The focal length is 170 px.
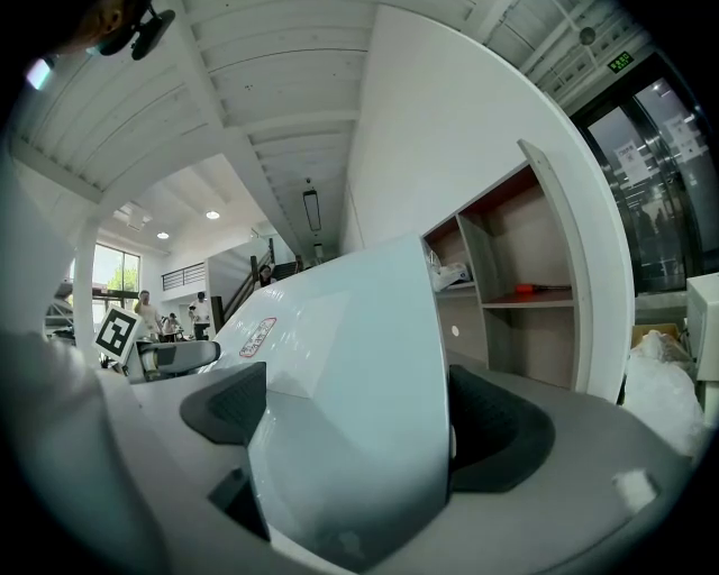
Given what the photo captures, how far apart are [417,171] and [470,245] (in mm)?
583

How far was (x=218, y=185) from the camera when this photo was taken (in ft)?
13.366

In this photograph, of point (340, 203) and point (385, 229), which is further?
point (340, 203)

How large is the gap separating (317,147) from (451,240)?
203.0 cm

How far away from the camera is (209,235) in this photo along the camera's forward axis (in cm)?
559.4

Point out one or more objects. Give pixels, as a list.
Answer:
- sheet (361, 417)

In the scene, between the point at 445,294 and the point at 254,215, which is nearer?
the point at 445,294

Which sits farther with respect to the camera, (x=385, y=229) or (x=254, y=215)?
(x=254, y=215)

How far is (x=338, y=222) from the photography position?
3876 mm

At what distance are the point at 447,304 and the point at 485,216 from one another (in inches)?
17.54

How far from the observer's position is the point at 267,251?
21.178 ft

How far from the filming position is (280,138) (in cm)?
141.4

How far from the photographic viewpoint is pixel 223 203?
494.6cm

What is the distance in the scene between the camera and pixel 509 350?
43.2 centimetres

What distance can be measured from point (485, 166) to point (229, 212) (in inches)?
313.31

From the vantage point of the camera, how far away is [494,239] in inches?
17.82

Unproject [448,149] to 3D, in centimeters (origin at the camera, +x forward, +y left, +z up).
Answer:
(52.1, -36.0, 54.8)

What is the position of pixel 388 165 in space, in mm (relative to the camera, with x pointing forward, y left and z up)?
(1039, -207, 855)
